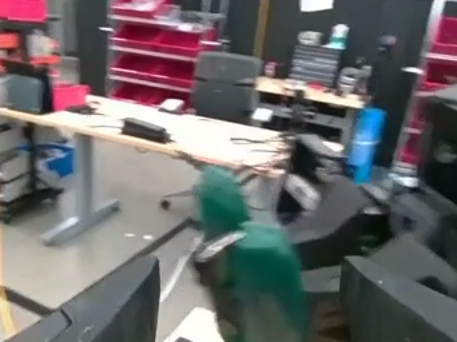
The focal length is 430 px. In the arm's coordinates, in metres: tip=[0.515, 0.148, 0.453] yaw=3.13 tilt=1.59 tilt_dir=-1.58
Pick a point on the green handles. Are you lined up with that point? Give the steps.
Green handles: pixel (251, 281)
Going straight down, the gripper lands at: (254, 279)
Error right in the picture ~ -0.001 m
Error up in the picture ~ -0.001 m
Picture right, in the arm's axes = (cos(yaw), sin(yaw)) = (cos(3.13), sin(3.13)) = (-1.000, 0.012)
Picture up, in the arm's axes = (-sin(yaw), cos(yaw)) = (-0.012, -1.000)
Move = error right * picture right + error up * picture up = -0.001 * (-1.000, 0.012) + (-0.001) * (-0.012, -1.000) = (0.001, 0.001) m
Target = tip + move = (0.515, 0.148) + (0.001, 0.001) = (0.516, 0.149) m
Length of the move = sqrt(0.001**2 + 0.001**2) = 0.001 m
Lined up (within 0.02 m)? 0.001 < 0.02, so yes
